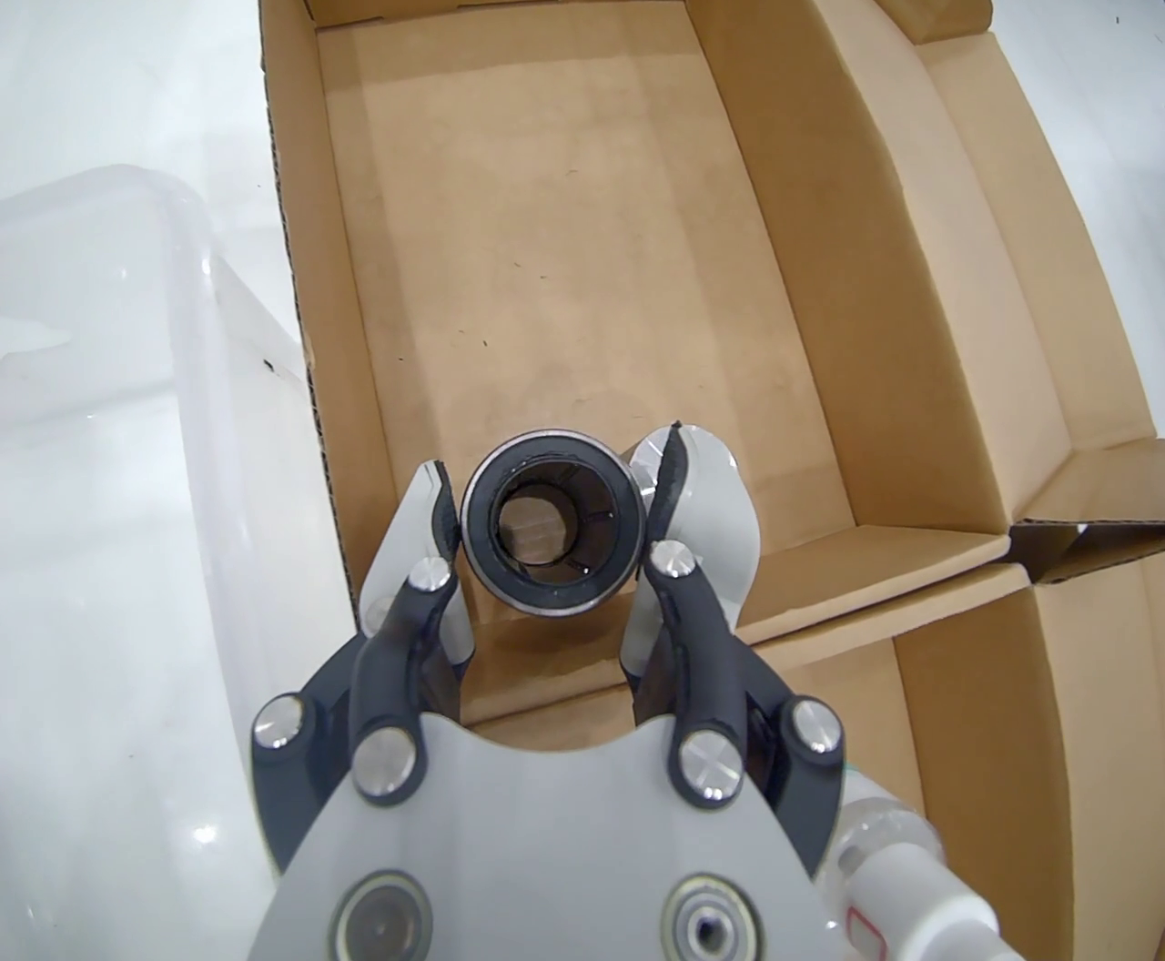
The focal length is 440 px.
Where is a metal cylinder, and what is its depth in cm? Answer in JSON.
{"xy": [552, 511], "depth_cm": 17.8}
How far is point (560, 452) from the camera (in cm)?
11.8
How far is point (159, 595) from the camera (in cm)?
17.1
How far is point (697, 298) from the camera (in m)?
0.207
